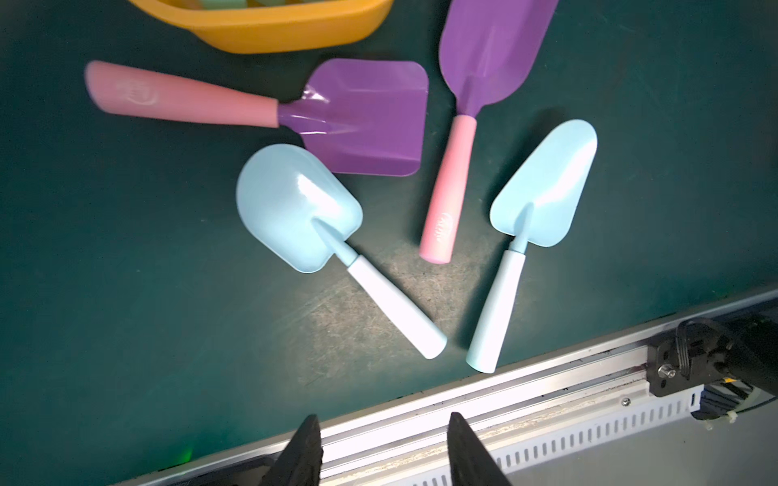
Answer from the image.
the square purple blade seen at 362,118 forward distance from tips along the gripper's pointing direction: 6.0 in
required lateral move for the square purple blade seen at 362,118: Left
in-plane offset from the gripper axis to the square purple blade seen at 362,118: Left by 0.7 in; up by 3.2 in
